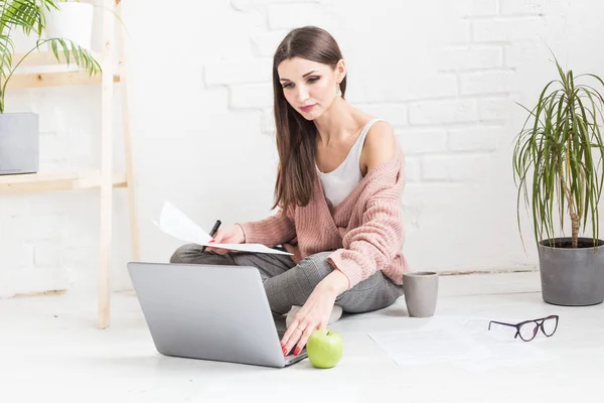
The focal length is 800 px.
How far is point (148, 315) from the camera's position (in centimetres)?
176

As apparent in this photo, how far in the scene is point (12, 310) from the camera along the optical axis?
2.42 metres

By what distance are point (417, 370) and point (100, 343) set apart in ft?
2.66

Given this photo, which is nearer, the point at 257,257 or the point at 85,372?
the point at 85,372

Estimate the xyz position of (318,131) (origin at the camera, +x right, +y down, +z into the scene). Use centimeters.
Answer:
(5, -20, 225)

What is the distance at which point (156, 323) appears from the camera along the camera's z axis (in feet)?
5.79

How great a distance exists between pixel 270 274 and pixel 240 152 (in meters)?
0.50

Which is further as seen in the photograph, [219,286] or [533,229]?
[533,229]

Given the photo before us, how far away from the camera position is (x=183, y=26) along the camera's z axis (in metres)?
2.56

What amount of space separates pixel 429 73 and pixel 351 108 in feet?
1.68

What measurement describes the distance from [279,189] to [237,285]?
694mm

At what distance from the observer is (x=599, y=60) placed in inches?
104

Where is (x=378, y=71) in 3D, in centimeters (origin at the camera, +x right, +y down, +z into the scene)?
(25, -42, 261)

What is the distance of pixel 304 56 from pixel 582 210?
879 mm

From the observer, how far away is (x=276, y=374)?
5.32 feet

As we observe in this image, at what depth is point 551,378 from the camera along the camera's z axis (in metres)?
1.53

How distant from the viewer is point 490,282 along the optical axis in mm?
2541

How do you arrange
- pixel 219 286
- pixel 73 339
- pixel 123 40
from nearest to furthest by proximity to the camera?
pixel 219 286
pixel 73 339
pixel 123 40

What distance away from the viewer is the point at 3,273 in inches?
103

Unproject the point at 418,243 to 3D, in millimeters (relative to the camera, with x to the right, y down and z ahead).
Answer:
(388, 139, 2686)

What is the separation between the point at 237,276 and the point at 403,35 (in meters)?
1.31

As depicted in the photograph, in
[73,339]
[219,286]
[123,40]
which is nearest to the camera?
[219,286]
